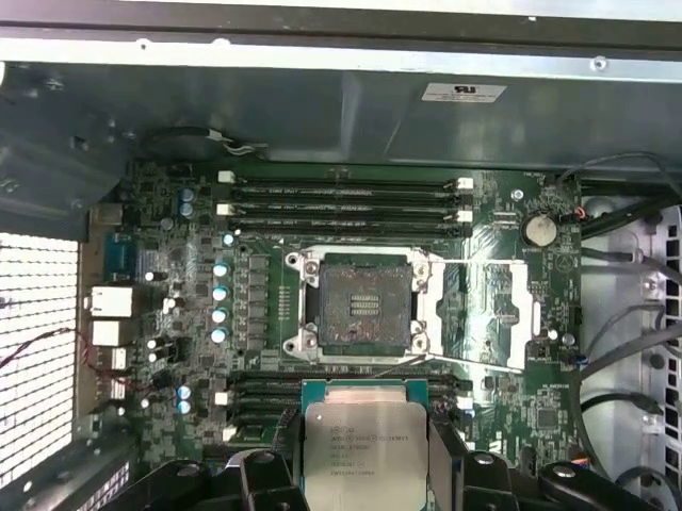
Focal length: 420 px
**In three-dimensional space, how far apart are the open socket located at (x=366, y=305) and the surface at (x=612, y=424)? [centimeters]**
19.2 cm

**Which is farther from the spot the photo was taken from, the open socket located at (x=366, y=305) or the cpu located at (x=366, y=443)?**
the open socket

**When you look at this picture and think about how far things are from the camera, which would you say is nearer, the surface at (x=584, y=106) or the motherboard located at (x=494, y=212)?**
the surface at (x=584, y=106)

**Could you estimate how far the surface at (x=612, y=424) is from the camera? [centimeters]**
28.9 cm

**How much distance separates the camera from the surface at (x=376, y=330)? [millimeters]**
271 mm

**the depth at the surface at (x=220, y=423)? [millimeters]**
270 mm

